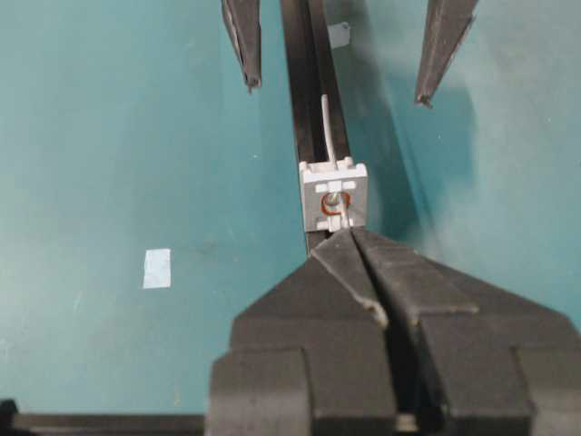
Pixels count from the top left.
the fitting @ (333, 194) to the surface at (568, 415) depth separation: 110 millimetres.
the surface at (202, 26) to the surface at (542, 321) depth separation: 237 millimetres.
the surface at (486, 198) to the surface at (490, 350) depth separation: 165 millimetres.
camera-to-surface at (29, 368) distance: 215 millimetres.
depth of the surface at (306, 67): 244 millimetres.
